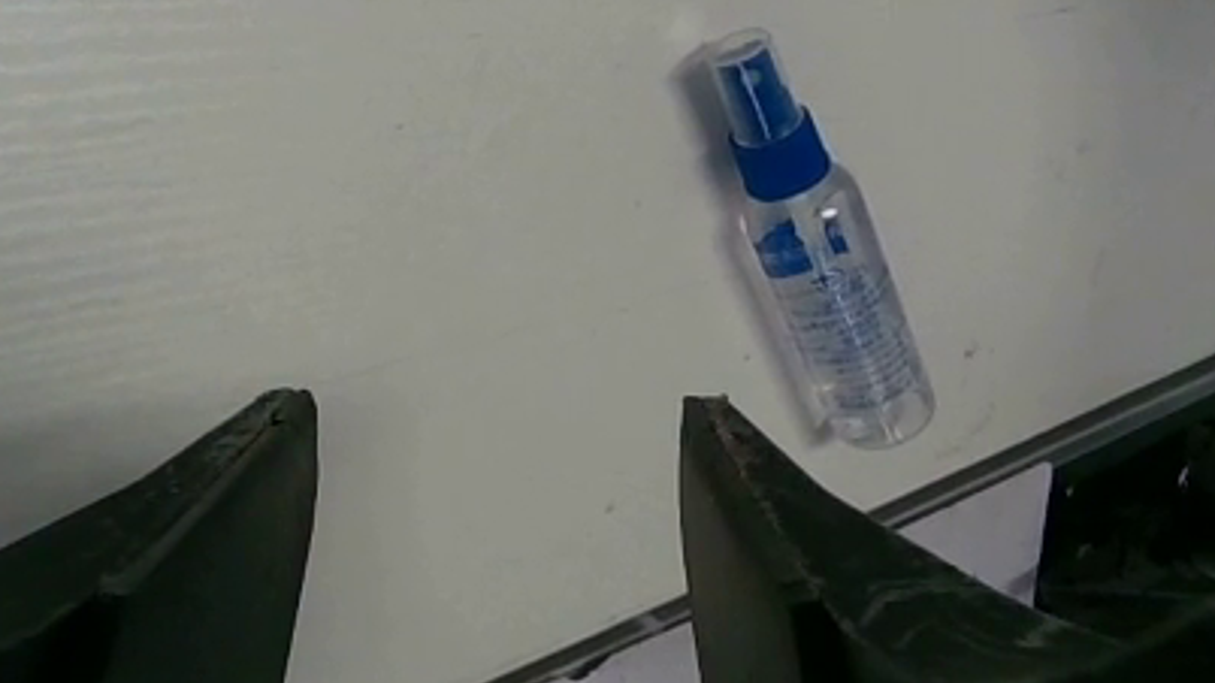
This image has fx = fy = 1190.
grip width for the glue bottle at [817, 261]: 3.1cm
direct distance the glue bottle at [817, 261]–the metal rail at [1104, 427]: 22.0cm
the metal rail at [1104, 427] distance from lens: 46.5cm
